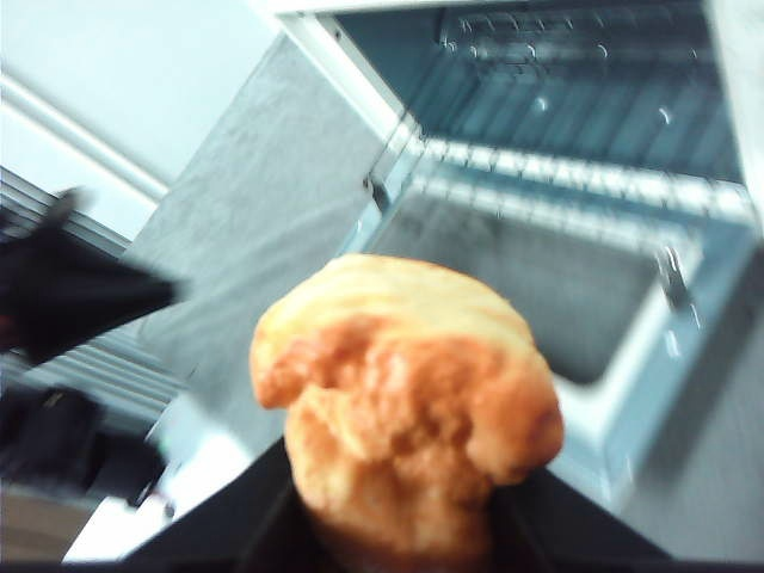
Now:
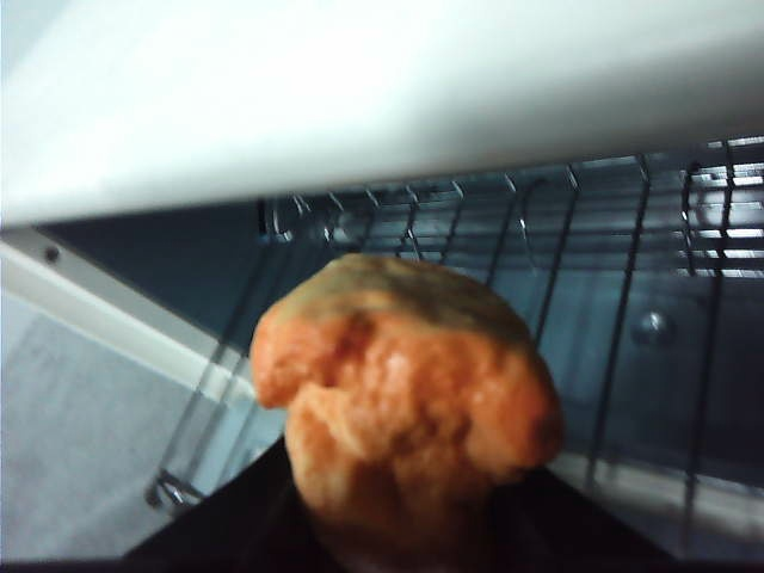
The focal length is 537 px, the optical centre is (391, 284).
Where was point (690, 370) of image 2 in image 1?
[677, 140]
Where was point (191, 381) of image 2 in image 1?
[385, 135]
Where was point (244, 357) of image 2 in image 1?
[416, 122]
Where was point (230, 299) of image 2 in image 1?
[414, 83]
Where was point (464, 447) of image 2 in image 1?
moved
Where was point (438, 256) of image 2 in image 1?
[545, 72]
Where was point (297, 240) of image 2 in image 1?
[458, 53]
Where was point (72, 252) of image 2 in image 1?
[347, 36]
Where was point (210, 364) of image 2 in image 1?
[398, 124]
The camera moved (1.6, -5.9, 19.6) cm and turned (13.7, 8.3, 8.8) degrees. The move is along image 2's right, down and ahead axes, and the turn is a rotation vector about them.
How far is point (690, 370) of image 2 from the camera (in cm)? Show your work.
Same point in image 1: (677, 140)
Lens distortion: small
Corrected for the turn = (677, 140) rotated by (-13.7, -8.3, -8.8) degrees = (562, 244)
Parallax in x = 562 - 690 = -128 px
Pixels from centre = 562 - 391 = 171 px
Depth = (focal length × move right - pixels from centre × move ahead) / parallax = (537 × 1.6 - 171 × 19.6) / (-128) = (859.2 - 3351.6) / (-128) = -2492.4 / (-128) = 19.5 cm
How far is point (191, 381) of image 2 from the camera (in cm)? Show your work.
Same point in image 1: (385, 135)
Lens distortion: small
Corrected for the turn = (385, 135) rotated by (-13.7, -8.3, -8.8) degrees = (295, 274)
Parallax in y = 274 - 381 = -107 px
Pixels from centre = 274 - 284 = -10 px
Depth = (focal length × move down - pixels from centre × move ahead) / parallax = (537 × (-5.9) - (-10) × 19.6) / (-107) = (-3168.3 - (-196)) / (-107) = -2972.3 / (-107) = 27.8 cm
